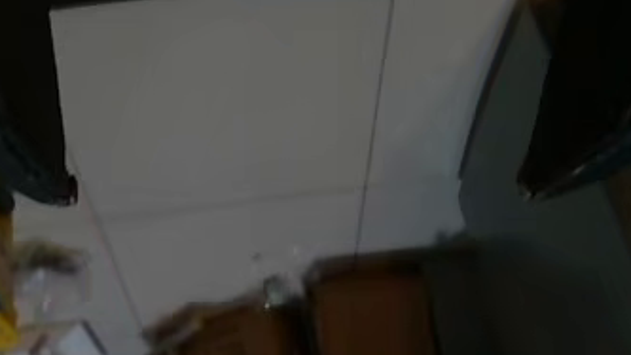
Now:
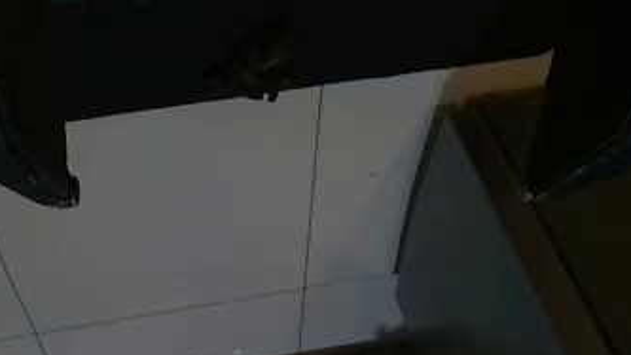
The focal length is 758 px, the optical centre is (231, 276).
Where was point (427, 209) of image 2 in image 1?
[498, 107]
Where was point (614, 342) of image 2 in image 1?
out of view
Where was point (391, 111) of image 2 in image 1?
out of view
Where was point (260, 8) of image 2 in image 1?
out of view
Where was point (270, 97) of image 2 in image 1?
out of view
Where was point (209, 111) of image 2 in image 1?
out of view
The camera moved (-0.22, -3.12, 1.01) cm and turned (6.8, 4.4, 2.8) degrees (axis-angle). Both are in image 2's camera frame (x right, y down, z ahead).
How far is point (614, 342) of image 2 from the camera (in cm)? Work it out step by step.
In image 1: out of view, so can't triangulate
Depth ≈ 87.7 cm
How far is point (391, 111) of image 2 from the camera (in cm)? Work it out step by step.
In image 1: out of view, so can't triangulate
Depth ≈ 113.6 cm
